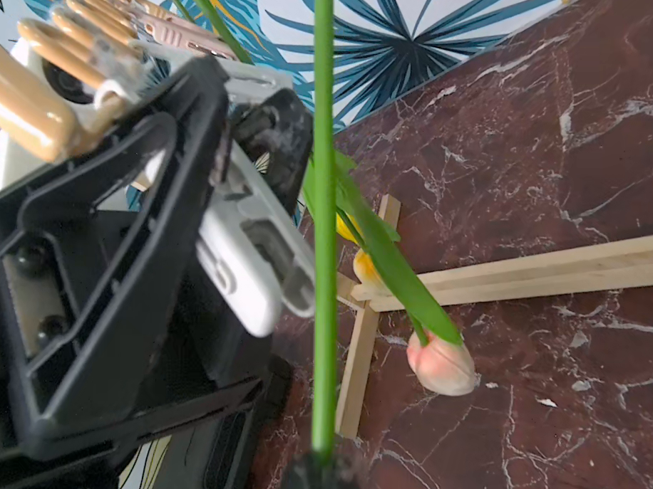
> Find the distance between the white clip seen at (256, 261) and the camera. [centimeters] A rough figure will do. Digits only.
10
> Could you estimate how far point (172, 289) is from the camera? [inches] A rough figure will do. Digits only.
4
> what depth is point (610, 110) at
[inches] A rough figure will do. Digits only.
17
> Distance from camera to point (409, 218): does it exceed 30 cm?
yes
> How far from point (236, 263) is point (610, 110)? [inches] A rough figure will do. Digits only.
18
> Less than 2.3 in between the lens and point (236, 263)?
no
